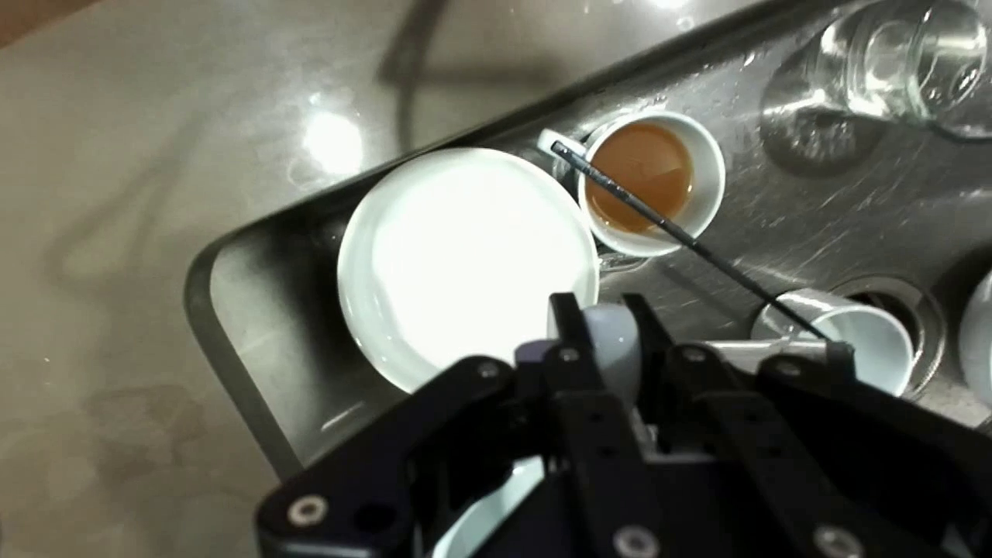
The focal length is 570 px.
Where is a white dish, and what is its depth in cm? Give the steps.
Position in the image: (466, 241)
Endpoints: (340, 296), (583, 223)
Size in the image = sqrt((583 - 340)**2 + (296 - 223)**2) = 254 px
Real size ~ 15.6 cm
Distance from the camera = focal length * real size / size in the image = 570 * 15.6 / 254 = 35.0 cm
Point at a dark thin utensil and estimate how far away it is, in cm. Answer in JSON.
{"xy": [559, 148], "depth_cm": 32.7}
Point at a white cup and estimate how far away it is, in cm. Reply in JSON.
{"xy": [649, 242], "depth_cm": 36.6}
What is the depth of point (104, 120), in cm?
21.9
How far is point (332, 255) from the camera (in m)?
0.410
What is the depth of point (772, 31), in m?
0.384
